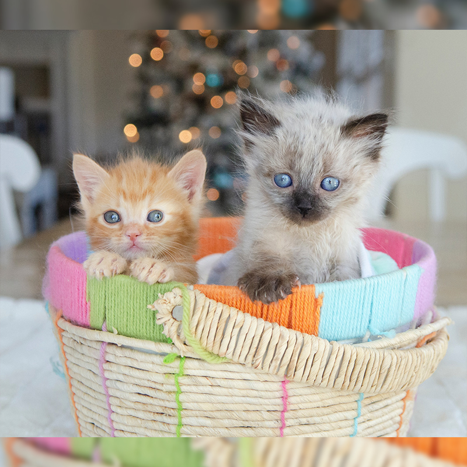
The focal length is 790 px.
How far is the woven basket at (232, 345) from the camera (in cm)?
42.6
